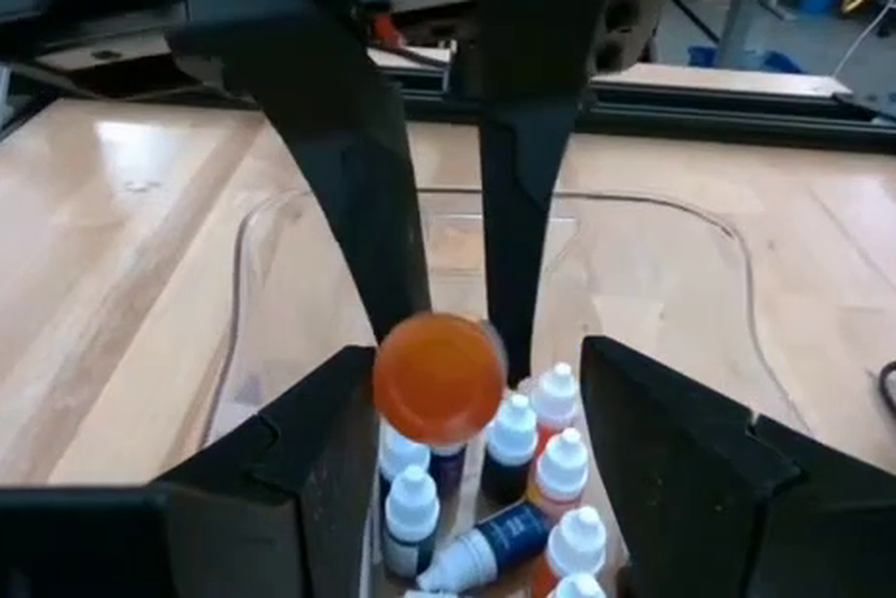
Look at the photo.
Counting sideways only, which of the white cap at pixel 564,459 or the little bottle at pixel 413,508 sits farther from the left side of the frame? the white cap
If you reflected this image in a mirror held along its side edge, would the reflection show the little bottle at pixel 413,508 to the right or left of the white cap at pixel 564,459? right
